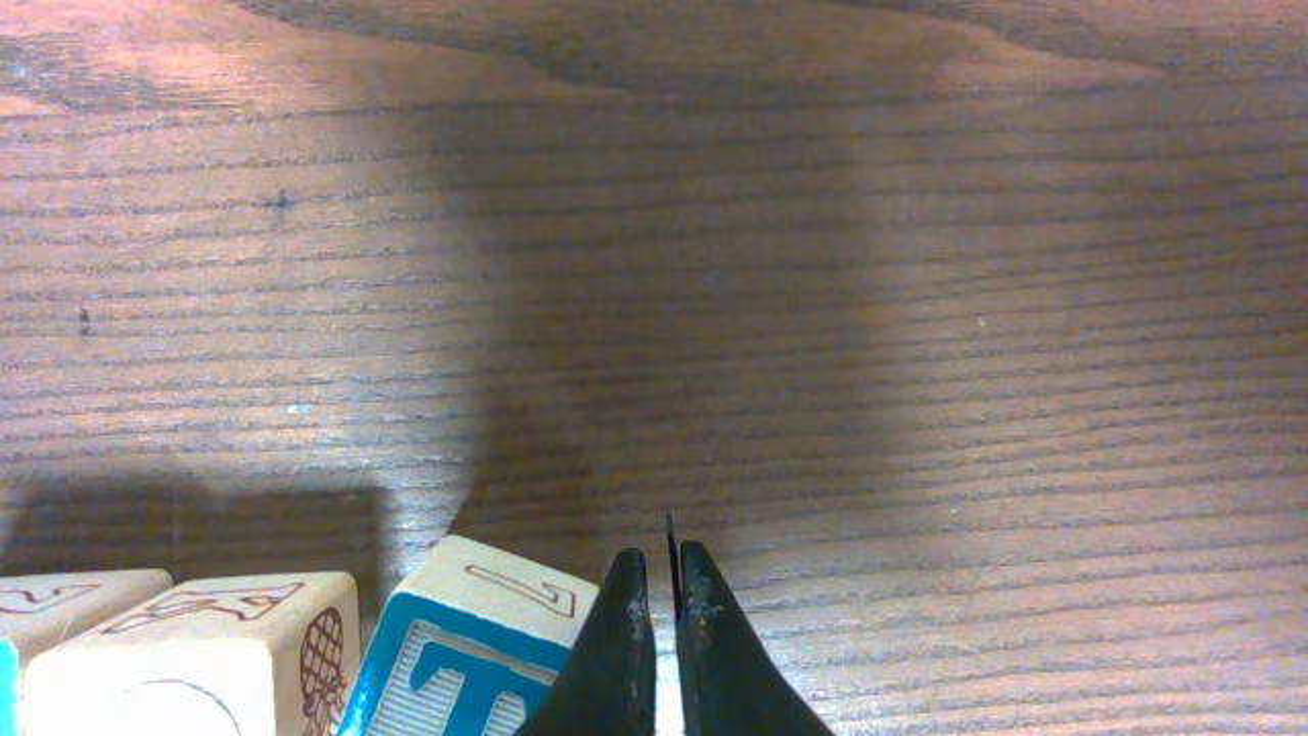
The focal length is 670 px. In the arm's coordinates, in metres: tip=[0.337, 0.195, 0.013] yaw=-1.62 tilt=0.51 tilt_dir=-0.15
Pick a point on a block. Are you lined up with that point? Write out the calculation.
Block: pixel (225, 661)
Going straight down, the gripper lands at: (640, 573)
Error right in the image ~ -0.054 m
Error up in the image ~ -0.004 m
Image right, in the arm's axes = (cos(yaw), sin(yaw)) = (cos(-1.62), sin(-1.62)) = (-0.049, -0.999)
Image up, in the arm's axes = (-sin(yaw), cos(yaw)) = (0.999, -0.049)
Move = error right * image right + error up * image up = -0.054 * (-0.049, -0.999) + (-0.004) * (0.999, -0.049) = (-0.001, 0.054) m
New position = tip + move = (0.337, 0.195) + (-0.001, 0.054) = (0.336, 0.249) m
Length of the move = sqrt((-0.001)**2 + 0.054**2) = 0.054 m
Lined up (within 0.02 m)? 0.054 >= 0.02, so no
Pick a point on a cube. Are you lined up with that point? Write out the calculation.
Cube: pixel (52, 604)
Going straight down, the gripper lands at: (640, 573)
Error right in the image ~ -0.085 m
Error up in the image ~ 0.001 m
Image right, in the arm's axes = (cos(yaw), sin(yaw)) = (cos(-1.62), sin(-1.62)) = (-0.049, -0.999)
Image up, in the arm's axes = (-sin(yaw), cos(yaw)) = (0.999, -0.049)
Move = error right * image right + error up * image up = -0.085 * (-0.049, -0.999) + 0.001 * (0.999, -0.049) = (0.005, 0.085) m
New position = tip + move = (0.337, 0.195) + (0.005, 0.085) = (0.342, 0.280) m
Length of the move = sqrt(0.005**2 + 0.085**2) = 0.085 m
Lined up (within 0.02 m)? 0.085 >= 0.02, so no
